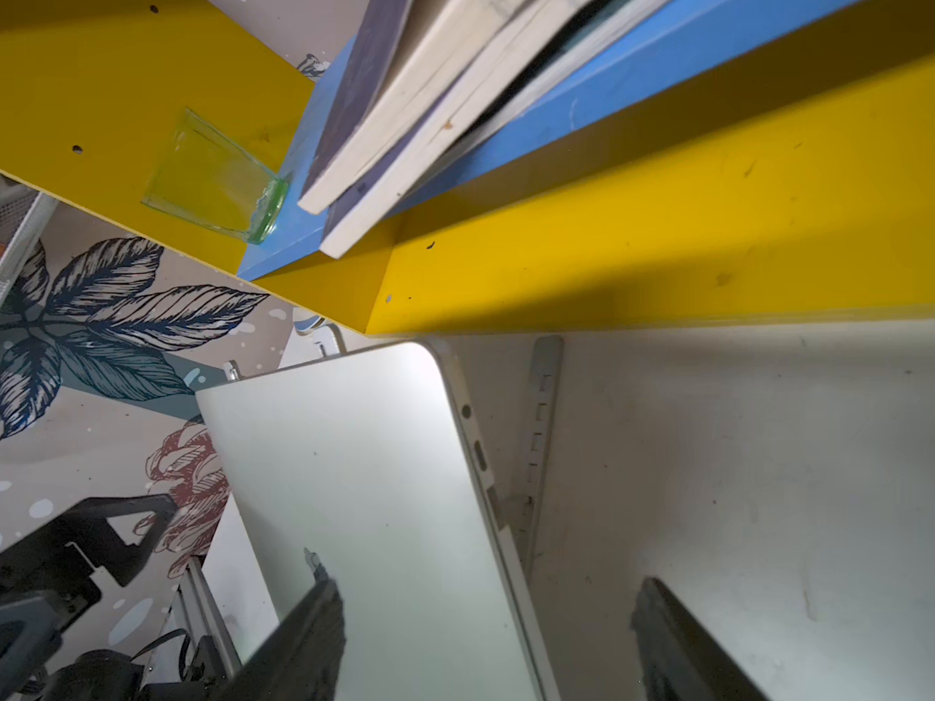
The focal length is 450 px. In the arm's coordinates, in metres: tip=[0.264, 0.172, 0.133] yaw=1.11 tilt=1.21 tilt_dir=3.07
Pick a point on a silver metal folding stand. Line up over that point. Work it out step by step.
Silver metal folding stand: at (540, 394)
Where the gripper would land: (725, 633)
Error right in the picture ≈ -0.078 m
Error up in the picture ≈ 0.121 m
Picture right, in the arm's axes = (cos(yaw), sin(yaw)) = (cos(1.11), sin(1.11)) = (0.445, 0.896)
Picture up, in the arm's axes = (-sin(yaw), cos(yaw)) = (-0.896, 0.445)
Move = error right · picture right + error up · picture up = -0.078 · (0.445, 0.896) + 0.121 · (-0.896, 0.445) = (-0.143, -0.016) m
Goal = tip + move = (0.264, 0.172) + (-0.143, -0.016) = (0.121, 0.156) m
Distance to move = √((-0.143)² + (-0.016)²) = 0.144 m
Lined up before moving (within 0.02 m)? 0.144 ≥ 0.02, so no
